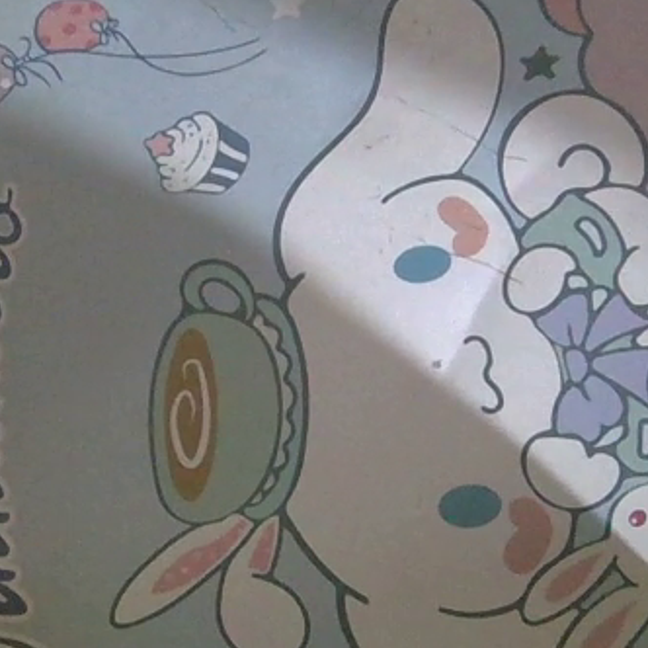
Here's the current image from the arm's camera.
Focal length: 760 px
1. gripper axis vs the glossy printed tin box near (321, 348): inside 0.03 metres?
Yes
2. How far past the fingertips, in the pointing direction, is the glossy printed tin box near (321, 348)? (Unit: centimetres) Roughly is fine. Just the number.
4
